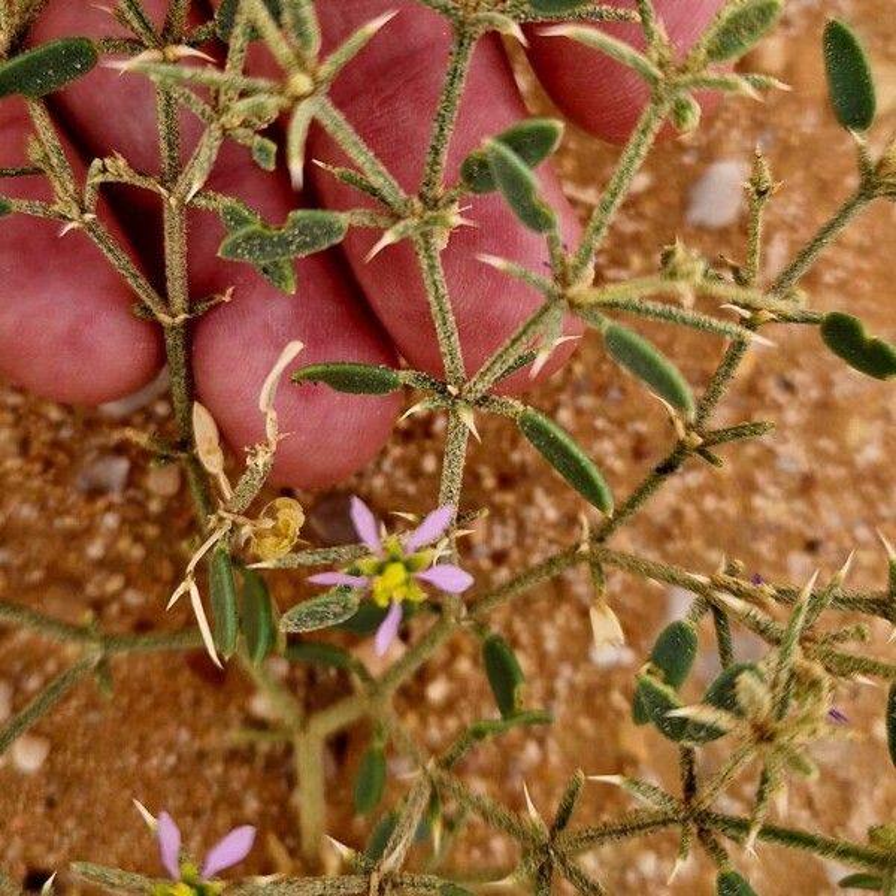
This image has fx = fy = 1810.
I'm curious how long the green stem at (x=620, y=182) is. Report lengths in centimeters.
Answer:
I make the green stem at (x=620, y=182) about 1.6 centimeters.
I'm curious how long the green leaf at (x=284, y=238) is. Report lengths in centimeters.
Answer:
I make the green leaf at (x=284, y=238) about 1.0 centimeters.
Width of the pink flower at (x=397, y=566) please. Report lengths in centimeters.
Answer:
Maybe 1.3 centimeters.
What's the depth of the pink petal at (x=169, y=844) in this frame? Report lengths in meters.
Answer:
0.156 meters from the camera.
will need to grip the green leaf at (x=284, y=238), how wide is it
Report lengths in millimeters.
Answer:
Somewhere near 4 millimeters.
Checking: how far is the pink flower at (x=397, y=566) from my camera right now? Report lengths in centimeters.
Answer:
I'd say 15.5 centimeters.
